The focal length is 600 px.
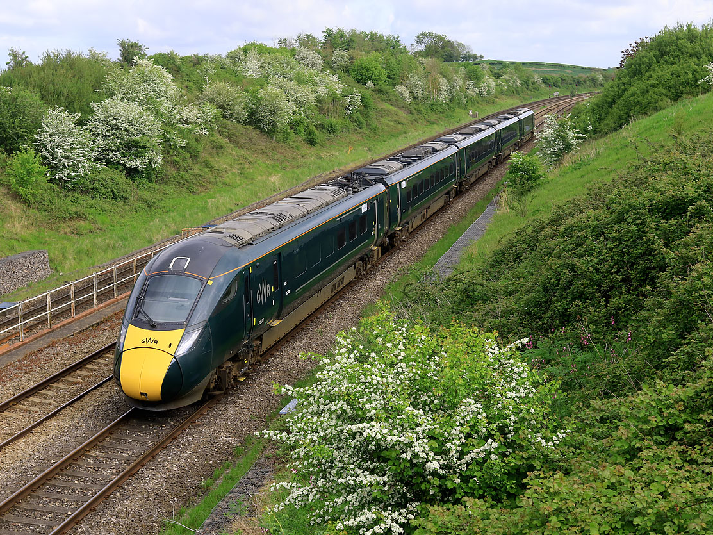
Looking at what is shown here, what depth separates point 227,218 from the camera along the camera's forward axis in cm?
3040

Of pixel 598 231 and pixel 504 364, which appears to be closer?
pixel 504 364

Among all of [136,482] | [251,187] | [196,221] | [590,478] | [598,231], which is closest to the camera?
[590,478]

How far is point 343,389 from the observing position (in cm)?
687

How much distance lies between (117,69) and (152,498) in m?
35.6

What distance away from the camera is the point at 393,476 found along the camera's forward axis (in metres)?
6.60

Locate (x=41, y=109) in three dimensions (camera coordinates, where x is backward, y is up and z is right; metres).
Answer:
(-29.32, 7.79, -15.56)

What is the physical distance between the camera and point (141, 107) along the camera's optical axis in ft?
117

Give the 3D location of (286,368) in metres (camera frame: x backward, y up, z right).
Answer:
(-15.29, -2.58, -1.81)

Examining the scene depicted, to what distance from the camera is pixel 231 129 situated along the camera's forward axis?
44.3 metres

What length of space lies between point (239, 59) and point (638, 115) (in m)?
42.0

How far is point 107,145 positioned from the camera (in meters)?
31.9

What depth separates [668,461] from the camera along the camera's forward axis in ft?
20.6

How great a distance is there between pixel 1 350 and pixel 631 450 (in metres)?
15.6

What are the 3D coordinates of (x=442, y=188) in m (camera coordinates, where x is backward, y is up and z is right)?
(-30.05, 3.99, 4.34)

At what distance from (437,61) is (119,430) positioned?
76.1 m

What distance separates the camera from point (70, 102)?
109 feet

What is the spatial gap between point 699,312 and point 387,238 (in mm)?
16152

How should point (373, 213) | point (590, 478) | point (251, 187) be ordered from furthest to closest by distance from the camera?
point (251, 187) → point (373, 213) → point (590, 478)

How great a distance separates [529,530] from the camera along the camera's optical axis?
5.46 metres

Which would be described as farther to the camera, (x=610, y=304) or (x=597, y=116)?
(x=597, y=116)

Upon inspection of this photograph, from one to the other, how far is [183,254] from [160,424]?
3658 millimetres
